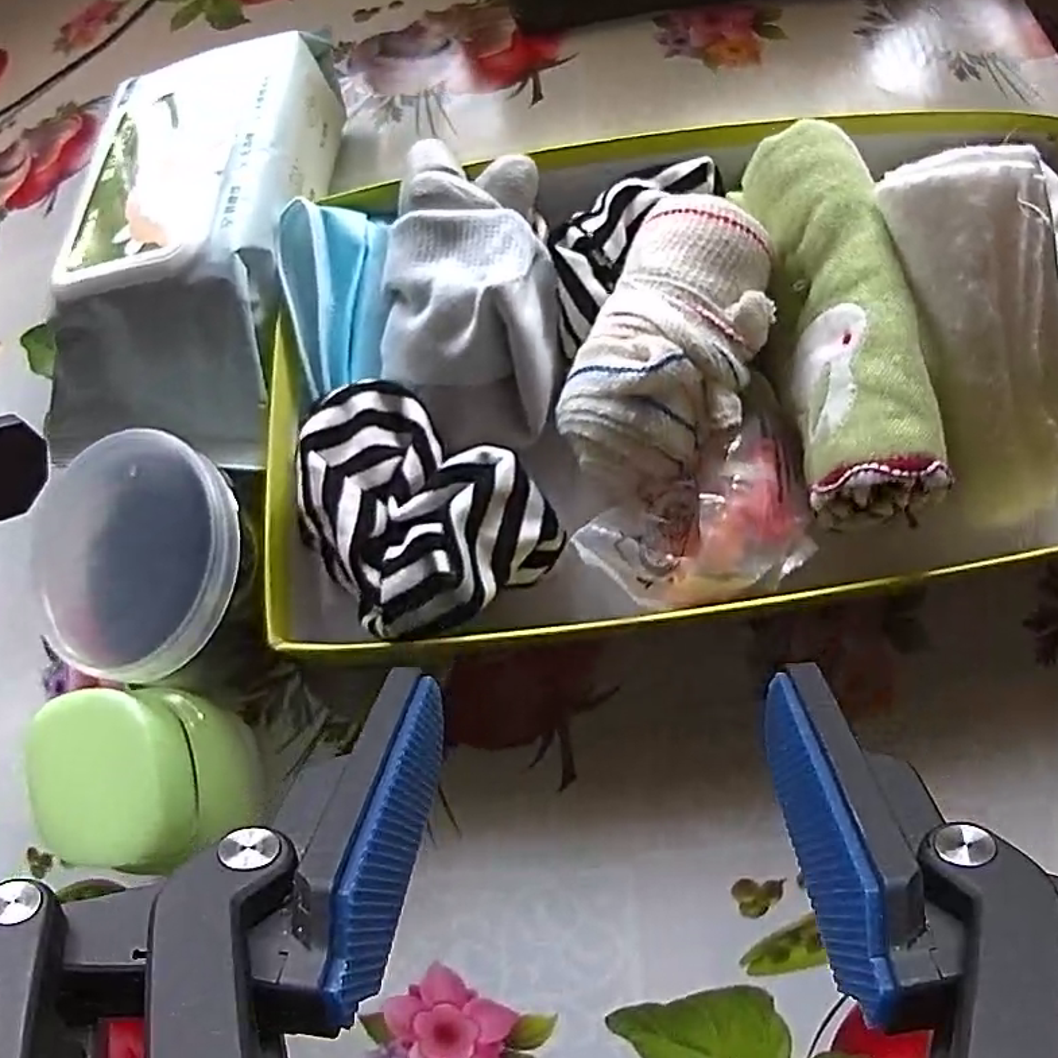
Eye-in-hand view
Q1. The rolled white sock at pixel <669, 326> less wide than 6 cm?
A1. Yes

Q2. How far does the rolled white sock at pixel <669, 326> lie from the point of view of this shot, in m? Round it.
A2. The rolled white sock at pixel <669, 326> lies at roughly 0.20 m from the camera.

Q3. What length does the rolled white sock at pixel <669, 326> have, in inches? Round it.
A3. A ruler laid along the rolled white sock at pixel <669, 326> would read about 3 in.

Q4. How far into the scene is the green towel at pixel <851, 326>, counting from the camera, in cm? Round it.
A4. From the lens, the green towel at pixel <851, 326> is about 20 cm away.

